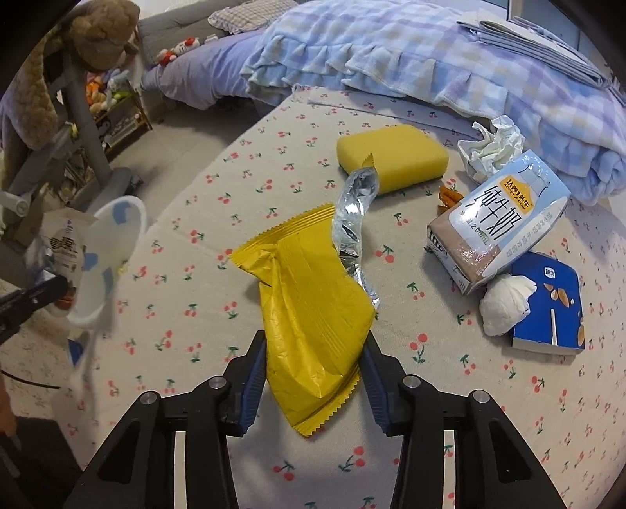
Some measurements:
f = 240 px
> Could you estimate how far the white paper ball at (505, 302) is from the camera? [centimetres]
About 11.3 centimetres.
> For this photo, is the yellow wrapper at (309, 298) or the cherry-print table at (196, 305) closer to the camera?
The yellow wrapper.
> Looking at this photo, what's the depth of the silver foil strip at (352, 219)? [centimetres]
About 13.0 centimetres.
> The crumpled tissue at (493, 145) is how far from the camera? [centimetres]
About 15.3 centimetres.
> Which is further into the scene, pixel (148, 332) or pixel (177, 192)?
Pixel (177, 192).
> Which object lies further away from the lens, the yellow sponge at (391, 157) or the milk carton at (497, 219)?
The yellow sponge.
> So how far away from us is pixel (220, 164) in this picture? [centimetres]
About 23.3 centimetres.
